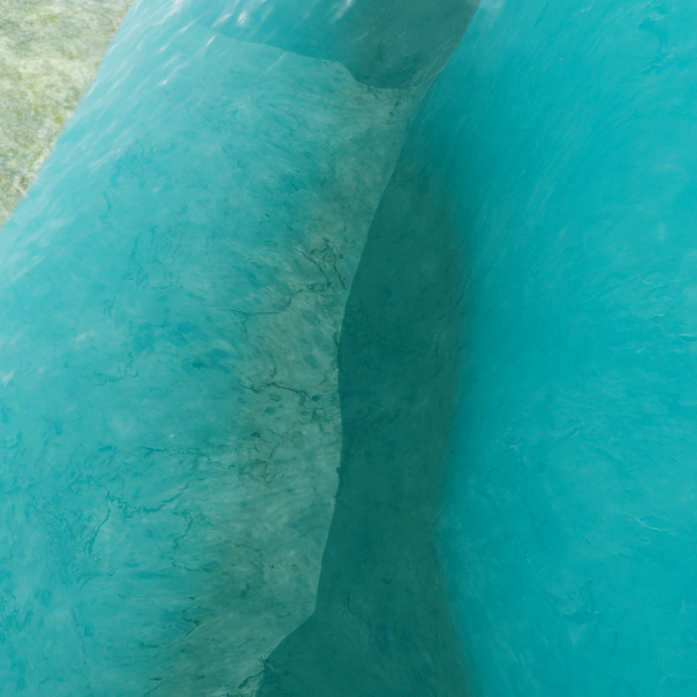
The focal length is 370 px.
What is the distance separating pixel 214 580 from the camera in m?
8.10

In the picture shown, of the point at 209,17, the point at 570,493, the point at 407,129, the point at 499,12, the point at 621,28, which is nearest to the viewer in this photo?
the point at 570,493

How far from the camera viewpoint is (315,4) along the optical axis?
13.1m

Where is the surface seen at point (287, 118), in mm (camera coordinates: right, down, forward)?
(-1759, -6672, 10752)

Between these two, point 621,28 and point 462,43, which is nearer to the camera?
point 621,28

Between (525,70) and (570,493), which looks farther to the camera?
(525,70)

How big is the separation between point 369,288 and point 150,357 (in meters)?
6.12

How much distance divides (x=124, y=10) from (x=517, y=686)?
57.2ft

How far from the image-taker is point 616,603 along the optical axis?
317 cm

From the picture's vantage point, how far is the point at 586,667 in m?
3.27

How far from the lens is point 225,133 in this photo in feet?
33.0

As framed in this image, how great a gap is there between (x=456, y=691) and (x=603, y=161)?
26.4 ft

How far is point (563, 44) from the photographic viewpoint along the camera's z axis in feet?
16.8

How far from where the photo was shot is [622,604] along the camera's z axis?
3142 millimetres

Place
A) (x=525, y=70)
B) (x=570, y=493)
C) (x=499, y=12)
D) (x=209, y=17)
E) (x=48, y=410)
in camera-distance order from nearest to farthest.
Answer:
(x=570, y=493) → (x=525, y=70) → (x=499, y=12) → (x=48, y=410) → (x=209, y=17)

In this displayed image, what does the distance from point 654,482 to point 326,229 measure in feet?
31.5

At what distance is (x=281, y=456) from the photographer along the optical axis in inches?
363

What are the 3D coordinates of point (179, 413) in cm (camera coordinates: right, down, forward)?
(-394, 150, 866)

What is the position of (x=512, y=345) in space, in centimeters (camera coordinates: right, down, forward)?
(233, -5, 519)

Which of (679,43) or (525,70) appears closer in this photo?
(679,43)

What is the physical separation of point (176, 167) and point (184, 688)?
1209 cm

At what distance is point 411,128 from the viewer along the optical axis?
10284mm

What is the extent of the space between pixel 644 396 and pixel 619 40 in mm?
4221
